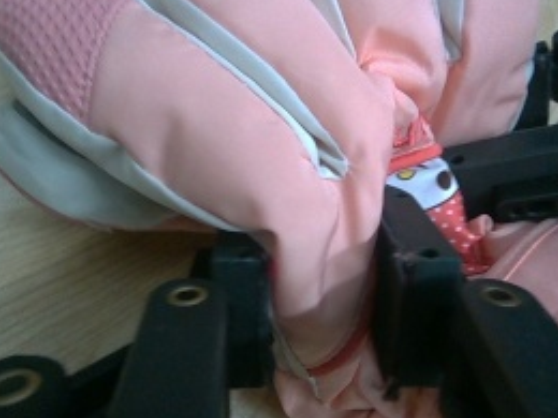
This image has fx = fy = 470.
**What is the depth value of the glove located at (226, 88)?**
About 0.075 meters

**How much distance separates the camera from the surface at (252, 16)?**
About 0.079 meters

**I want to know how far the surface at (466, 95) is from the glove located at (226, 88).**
About 0.056 meters

